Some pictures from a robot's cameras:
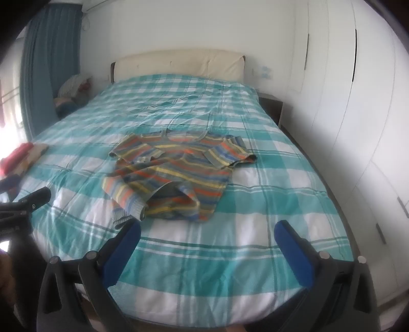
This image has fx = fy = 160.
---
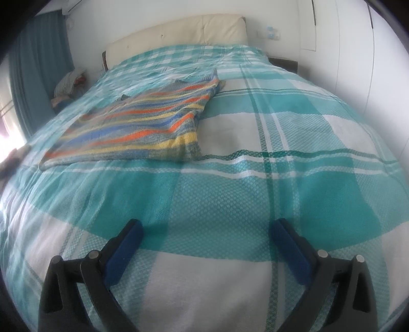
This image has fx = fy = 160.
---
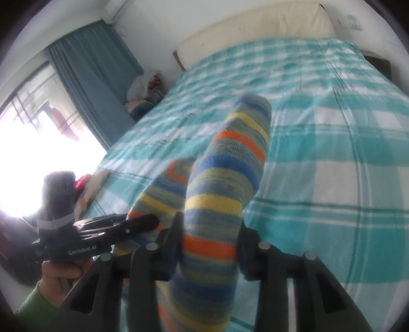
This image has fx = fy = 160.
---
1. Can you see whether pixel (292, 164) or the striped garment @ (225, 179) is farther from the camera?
pixel (292, 164)
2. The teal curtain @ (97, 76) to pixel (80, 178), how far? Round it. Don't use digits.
one hundred fifty-nine centimetres
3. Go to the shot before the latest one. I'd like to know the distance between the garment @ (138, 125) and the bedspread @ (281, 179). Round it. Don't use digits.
eighteen centimetres
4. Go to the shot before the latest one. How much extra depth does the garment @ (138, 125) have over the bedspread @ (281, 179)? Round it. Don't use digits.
eight centimetres
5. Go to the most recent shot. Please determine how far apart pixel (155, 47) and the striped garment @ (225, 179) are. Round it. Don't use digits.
two hundred twenty-one centimetres
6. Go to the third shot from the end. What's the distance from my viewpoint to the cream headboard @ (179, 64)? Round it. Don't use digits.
one hundred thirty-seven centimetres
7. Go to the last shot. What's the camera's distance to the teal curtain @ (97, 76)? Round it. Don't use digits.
one hundred thirty-two centimetres
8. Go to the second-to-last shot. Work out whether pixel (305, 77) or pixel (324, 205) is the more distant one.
pixel (305, 77)
